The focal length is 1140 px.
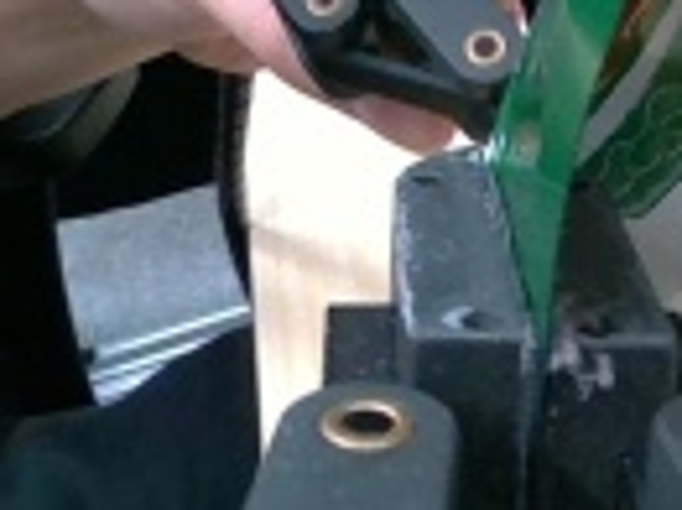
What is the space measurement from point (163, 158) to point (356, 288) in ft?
3.545

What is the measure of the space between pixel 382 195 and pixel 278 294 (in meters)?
0.056

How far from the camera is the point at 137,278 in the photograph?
1505mm

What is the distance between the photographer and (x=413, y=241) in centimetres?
9.1

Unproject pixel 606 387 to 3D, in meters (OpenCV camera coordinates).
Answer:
(0.018, 0.009, 0.076)

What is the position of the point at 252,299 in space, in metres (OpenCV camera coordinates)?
(-0.030, 0.015, 0.400)

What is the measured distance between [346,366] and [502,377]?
0.063 feet

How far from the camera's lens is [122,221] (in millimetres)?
1622

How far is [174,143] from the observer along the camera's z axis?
1.420 metres

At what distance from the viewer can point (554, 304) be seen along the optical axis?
8.0cm

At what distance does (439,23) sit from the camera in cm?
15.2

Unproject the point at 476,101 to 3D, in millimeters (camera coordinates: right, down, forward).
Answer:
(19, -21, 154)

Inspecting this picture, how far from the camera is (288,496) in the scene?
0.064 meters

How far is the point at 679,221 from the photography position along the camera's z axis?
0.119m

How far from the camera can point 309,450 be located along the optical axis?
6.8 cm
